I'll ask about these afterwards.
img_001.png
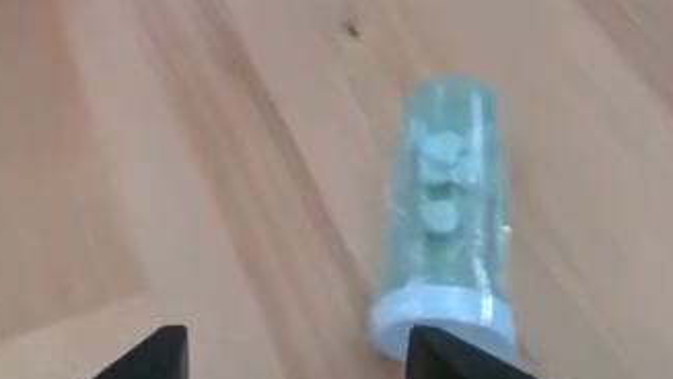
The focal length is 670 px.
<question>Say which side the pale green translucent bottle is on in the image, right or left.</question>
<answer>Right.</answer>
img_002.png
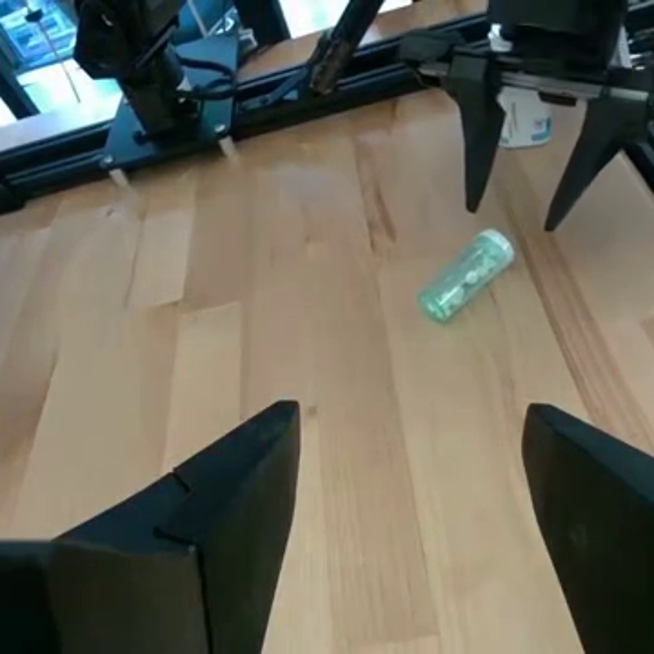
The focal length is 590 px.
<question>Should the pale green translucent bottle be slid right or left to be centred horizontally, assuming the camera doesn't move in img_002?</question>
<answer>Left.</answer>
